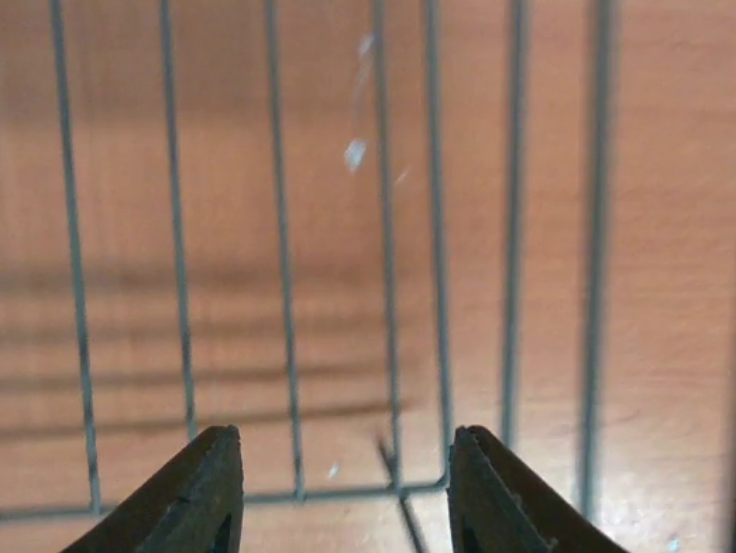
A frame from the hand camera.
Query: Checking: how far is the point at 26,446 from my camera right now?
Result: 0.180 m
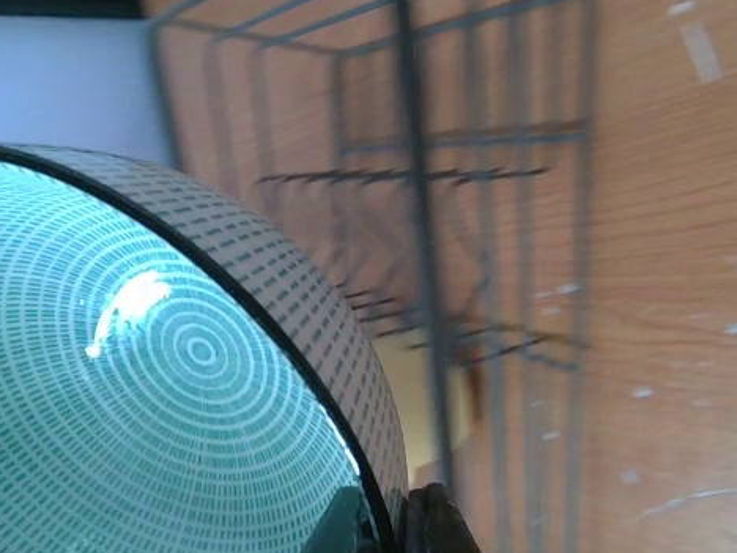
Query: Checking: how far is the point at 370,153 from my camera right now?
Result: 0.416 m
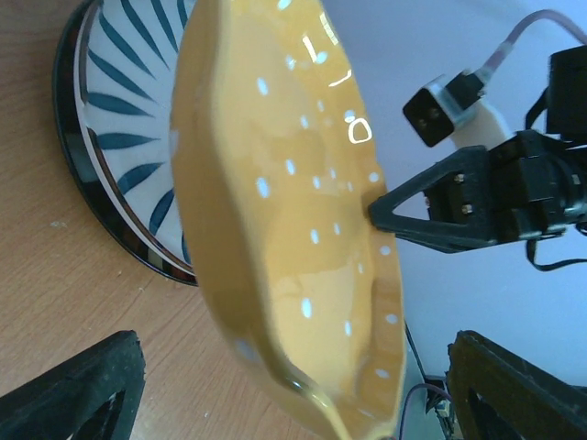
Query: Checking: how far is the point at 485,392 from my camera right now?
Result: 0.079 m
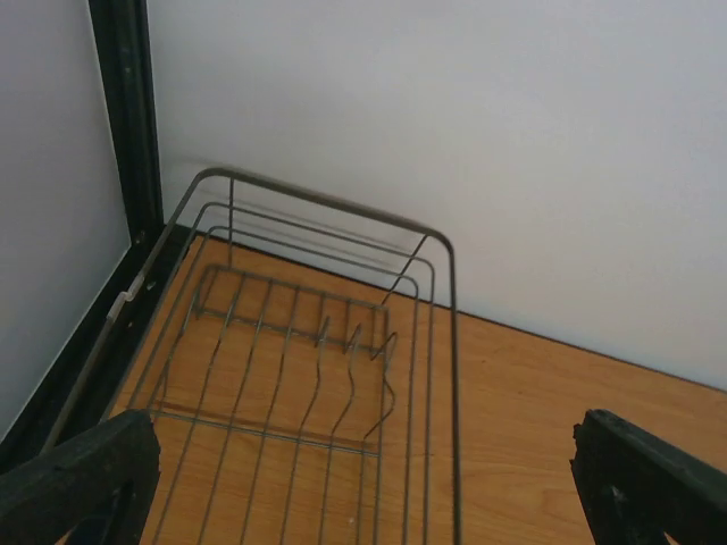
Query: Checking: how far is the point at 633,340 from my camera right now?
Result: 0.558 m
